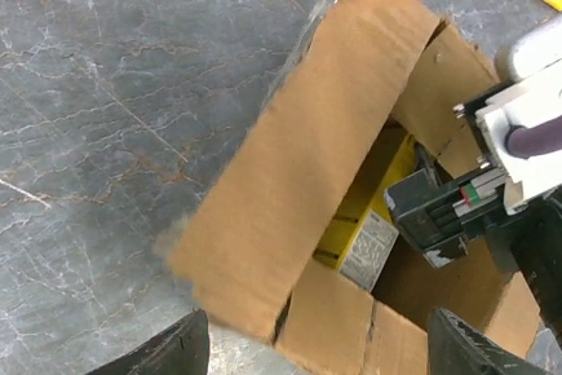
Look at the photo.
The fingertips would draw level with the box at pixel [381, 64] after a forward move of 0.156 meters.
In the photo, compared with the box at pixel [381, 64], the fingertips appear lower.
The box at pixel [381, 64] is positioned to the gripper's right.
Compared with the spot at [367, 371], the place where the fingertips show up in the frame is higher.
